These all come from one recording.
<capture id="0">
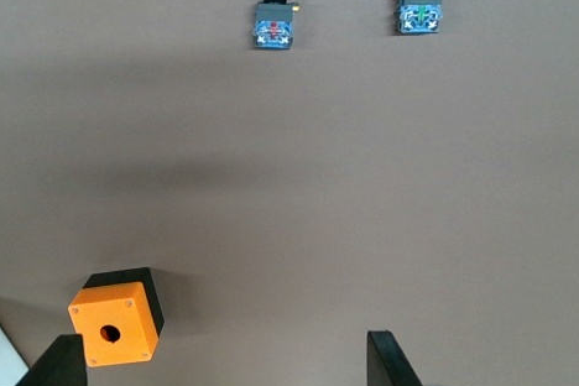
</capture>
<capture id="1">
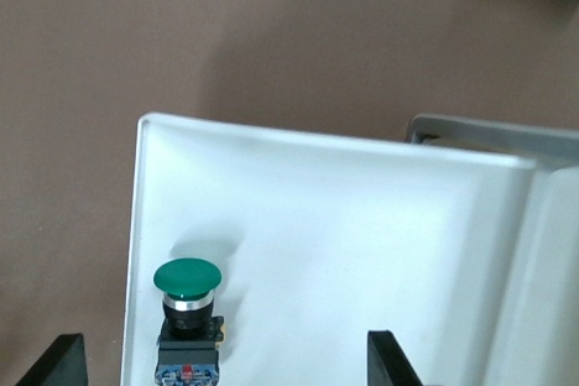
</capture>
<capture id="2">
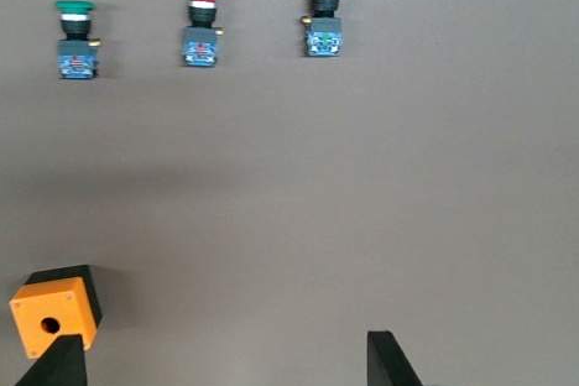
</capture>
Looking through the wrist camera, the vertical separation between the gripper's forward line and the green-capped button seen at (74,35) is 156 mm up.
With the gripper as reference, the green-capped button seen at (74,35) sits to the left.
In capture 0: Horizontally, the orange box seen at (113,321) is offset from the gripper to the left.
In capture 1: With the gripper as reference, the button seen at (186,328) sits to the left.
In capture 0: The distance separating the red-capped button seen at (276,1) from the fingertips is 336 mm.
